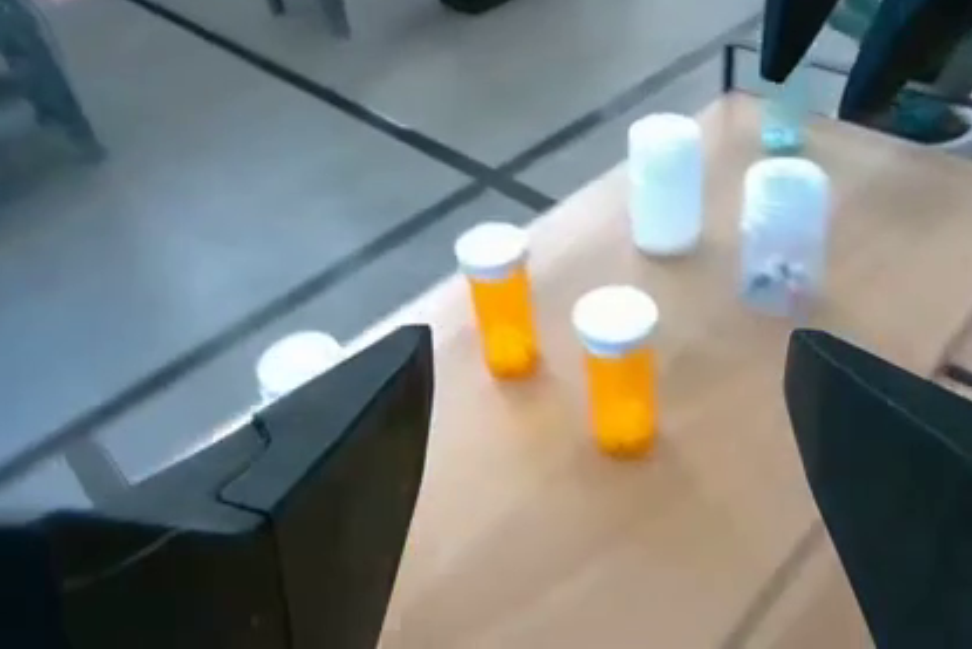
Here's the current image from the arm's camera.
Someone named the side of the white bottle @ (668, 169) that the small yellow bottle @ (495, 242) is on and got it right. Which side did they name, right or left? Left.
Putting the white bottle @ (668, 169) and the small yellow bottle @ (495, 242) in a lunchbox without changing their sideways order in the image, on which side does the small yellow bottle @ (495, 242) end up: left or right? Left.
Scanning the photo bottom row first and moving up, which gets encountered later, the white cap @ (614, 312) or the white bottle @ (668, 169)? The white bottle.
